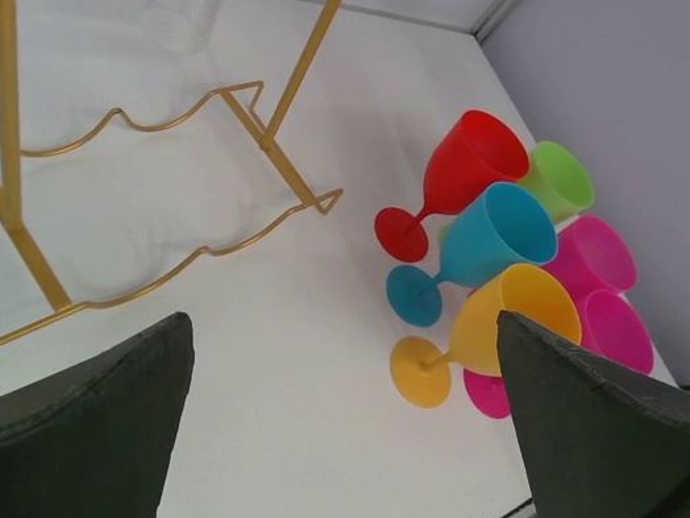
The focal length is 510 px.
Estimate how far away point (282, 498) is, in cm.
40.1
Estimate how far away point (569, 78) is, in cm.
87.7
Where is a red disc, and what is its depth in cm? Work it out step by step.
Position in the image: (402, 237)
Edges: (379, 213), (423, 258)
Span in pixels = sqrt((423 - 379)^2 + (258 - 213)^2) = 63 px
Physical span: about 7.4 cm
Depth = focal length * physical span / span in pixels = 510 * 7.4 / 63 = 59.9 cm
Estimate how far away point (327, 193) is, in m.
0.546
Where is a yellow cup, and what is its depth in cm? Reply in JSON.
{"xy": [527, 290], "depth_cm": 43.2}
